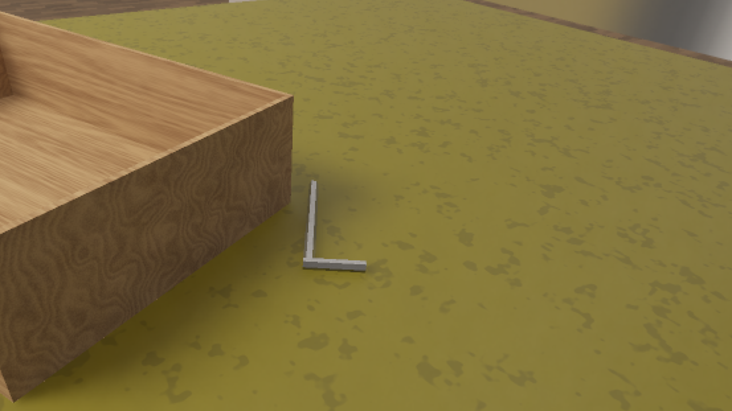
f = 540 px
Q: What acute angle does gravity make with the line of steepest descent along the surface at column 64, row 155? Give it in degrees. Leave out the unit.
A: 90
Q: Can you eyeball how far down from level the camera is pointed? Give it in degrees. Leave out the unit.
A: 31
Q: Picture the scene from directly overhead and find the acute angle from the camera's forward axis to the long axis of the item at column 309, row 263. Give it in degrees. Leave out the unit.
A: 6
